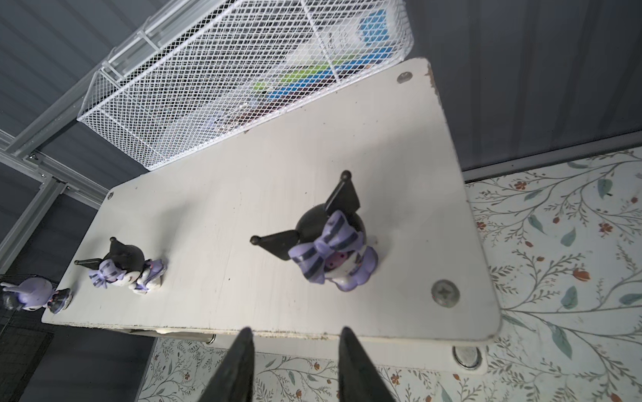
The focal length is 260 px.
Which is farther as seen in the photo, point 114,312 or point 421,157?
point 114,312

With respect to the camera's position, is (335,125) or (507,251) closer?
(335,125)

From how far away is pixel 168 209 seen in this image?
0.292m

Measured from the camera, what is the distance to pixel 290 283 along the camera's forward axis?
173 millimetres

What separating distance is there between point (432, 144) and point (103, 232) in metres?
0.429

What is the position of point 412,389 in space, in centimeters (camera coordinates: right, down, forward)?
(13.4, 26.2, 40.7)

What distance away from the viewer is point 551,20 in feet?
1.065

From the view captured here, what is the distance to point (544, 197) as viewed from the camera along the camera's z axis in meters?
0.452

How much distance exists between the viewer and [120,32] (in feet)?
1.085

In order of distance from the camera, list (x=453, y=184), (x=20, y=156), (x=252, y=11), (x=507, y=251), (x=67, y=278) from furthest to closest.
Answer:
(x=20, y=156) → (x=507, y=251) → (x=67, y=278) → (x=252, y=11) → (x=453, y=184)

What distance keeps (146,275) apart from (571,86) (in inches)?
22.86

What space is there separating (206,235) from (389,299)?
172mm

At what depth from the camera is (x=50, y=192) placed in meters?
0.561

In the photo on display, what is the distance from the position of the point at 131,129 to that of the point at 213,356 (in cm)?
50.1

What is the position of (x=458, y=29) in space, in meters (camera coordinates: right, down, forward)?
(0.168, -0.198, 0.331)

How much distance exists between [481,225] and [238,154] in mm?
420

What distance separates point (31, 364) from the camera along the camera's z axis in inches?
16.23

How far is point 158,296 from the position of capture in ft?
0.741

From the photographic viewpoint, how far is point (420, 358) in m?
0.366

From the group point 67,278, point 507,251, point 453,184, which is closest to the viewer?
point 453,184

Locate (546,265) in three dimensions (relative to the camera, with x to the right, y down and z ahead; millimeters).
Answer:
(322, 86, 409)
